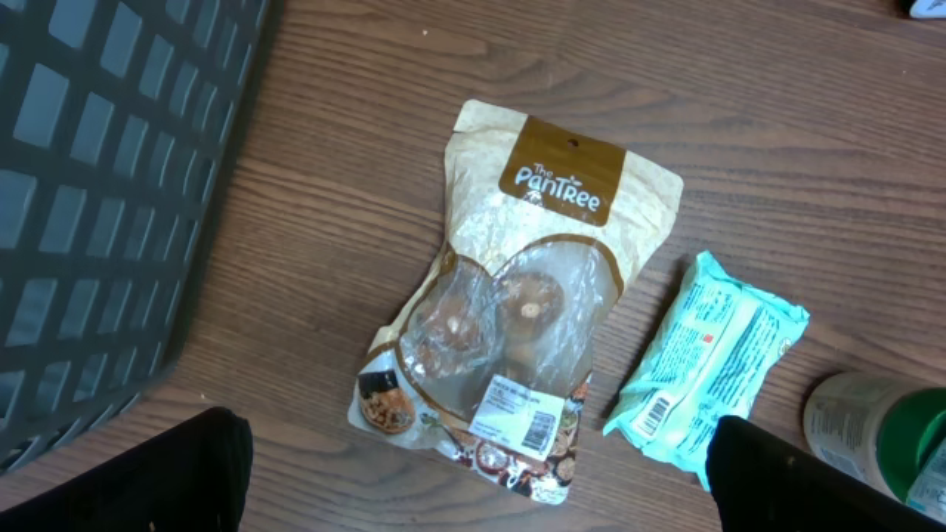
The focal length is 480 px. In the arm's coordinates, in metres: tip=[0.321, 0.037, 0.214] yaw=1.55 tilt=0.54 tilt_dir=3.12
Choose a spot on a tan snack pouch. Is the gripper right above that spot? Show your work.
Tan snack pouch: at (470, 386)
Going straight down, the gripper lands at: (473, 350)
Error right in the image ≈ -0.001 m
Error up in the image ≈ -0.021 m
Image right, in the arm's axes = (cos(yaw), sin(yaw)) = (cos(1.55), sin(1.55)) = (0.021, 1.000)
Image up, in the arm's axes = (-sin(yaw), cos(yaw)) = (-1.000, 0.021)
Move = error right × image right + error up × image up = -0.001 × (0.021, 1.000) + (-0.021) × (-1.000, 0.021) = (0.021, -0.001) m
Target = tip + move = (0.321, 0.037) + (0.021, -0.001) = (0.342, 0.036) m
Distance to move = √(0.021² + (-0.001)²) = 0.021 m
Lined up (within 0.02 m)? 0.021 ≥ 0.02, so no
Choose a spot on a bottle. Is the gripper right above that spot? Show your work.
Bottle: at (875, 415)
Going straight down, the gripper lands at: (473, 350)
Error right in the image ≈ 0.218 m
Error up in the image ≈ -0.031 m
Image right, in the arm's axes = (cos(yaw), sin(yaw)) = (cos(1.55), sin(1.55)) = (0.021, 1.000)
Image up, in the arm's axes = (-sin(yaw), cos(yaw)) = (-1.000, 0.021)
Move = error right × image right + error up × image up = 0.218 × (0.021, 1.000) + (-0.031) × (-1.000, 0.021) = (0.036, 0.217) m
Target = tip + move = (0.321, 0.037) + (0.036, 0.217) = (0.357, 0.254) m
Distance to move = √(0.036² + 0.217²) = 0.220 m
Lined up (within 0.02 m)? 0.220 ≥ 0.02, so no
